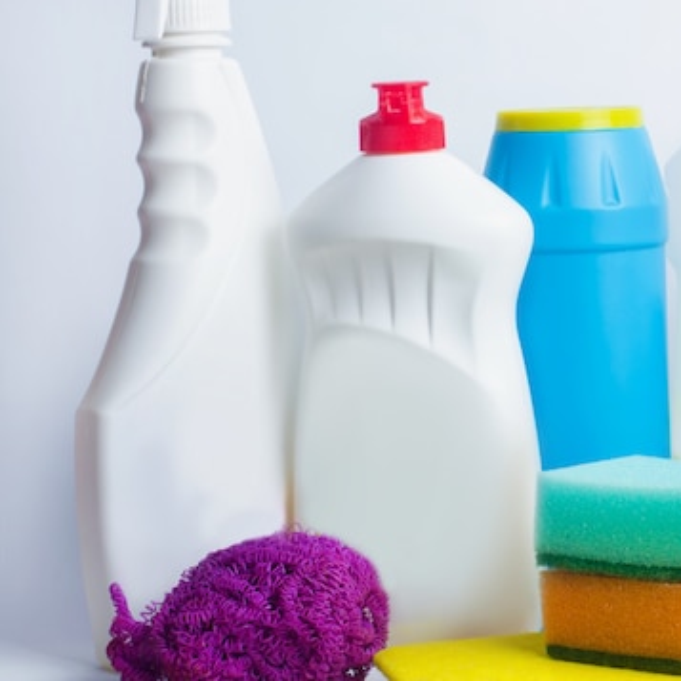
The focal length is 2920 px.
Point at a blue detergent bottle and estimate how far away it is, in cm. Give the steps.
Position in the image: (588, 279)
Edge pixels: (573, 111), (607, 454)
Size in pixels = √((607 − 573)² + (454 − 111)²) = 345 px
Real size ≈ 14.3 cm
Distance from the camera = focal length × real size / size in pixels = 2920 × 14.3 / 345 = 121.0 cm
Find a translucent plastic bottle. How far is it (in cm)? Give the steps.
Position in the image: (420, 380)
Edge pixels: (386, 86), (447, 636)
Size in pixels = √((447 − 386)² + (636 − 86)²) = 553 px
Real size ≈ 21.4 cm
Distance from the camera = focal length × real size / size in pixels = 2920 × 21.4 / 553 = 113.0 cm
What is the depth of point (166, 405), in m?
1.127
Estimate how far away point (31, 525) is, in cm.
128.1
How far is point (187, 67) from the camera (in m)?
1.128
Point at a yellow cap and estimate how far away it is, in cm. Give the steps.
Position in the image: (569, 119)
Edge pixels: (498, 121), (641, 117)
Size in pixels = √((641 − 498)² + (121 − 117)²) = 143 px
Real size ≈ 5.9 cm
Distance from the camera = focal length × real size / size in pixels = 2920 × 5.9 / 143 = 120.5 cm
